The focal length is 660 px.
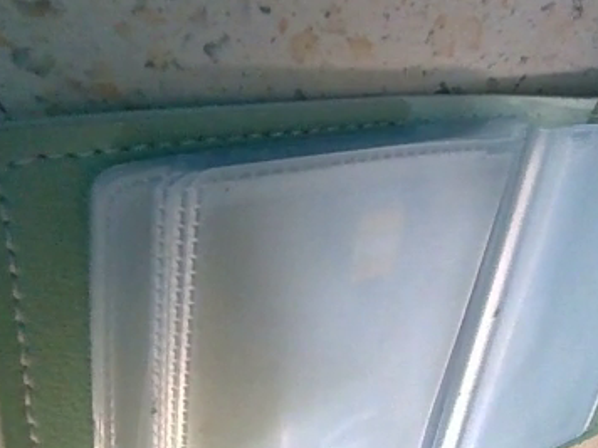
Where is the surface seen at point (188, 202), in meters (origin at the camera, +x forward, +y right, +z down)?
(0.075, -0.012, -0.002)

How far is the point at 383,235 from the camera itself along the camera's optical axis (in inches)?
3.65

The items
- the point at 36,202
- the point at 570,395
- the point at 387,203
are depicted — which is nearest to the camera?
the point at 36,202

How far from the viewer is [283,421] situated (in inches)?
3.91

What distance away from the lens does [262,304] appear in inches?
3.39

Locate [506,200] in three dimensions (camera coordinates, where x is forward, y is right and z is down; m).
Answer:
(0.107, 0.035, -0.004)

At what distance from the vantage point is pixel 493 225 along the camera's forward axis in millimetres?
107

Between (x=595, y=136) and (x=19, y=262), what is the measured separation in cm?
9.7

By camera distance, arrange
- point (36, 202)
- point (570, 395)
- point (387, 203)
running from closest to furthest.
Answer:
point (36, 202), point (387, 203), point (570, 395)

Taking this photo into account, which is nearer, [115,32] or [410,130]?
[115,32]

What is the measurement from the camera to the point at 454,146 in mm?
93

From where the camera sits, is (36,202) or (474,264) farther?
(474,264)

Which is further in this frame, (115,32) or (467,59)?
(467,59)

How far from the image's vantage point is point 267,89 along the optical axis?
86mm

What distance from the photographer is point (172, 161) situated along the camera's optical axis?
0.075 meters

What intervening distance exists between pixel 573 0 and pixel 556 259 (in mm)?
49

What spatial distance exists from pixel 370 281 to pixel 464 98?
0.109 feet

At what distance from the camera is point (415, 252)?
0.099 m

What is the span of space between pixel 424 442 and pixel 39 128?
0.309ft

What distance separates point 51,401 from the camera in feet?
0.263

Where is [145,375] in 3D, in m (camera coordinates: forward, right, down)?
(0.083, -0.019, 0.019)
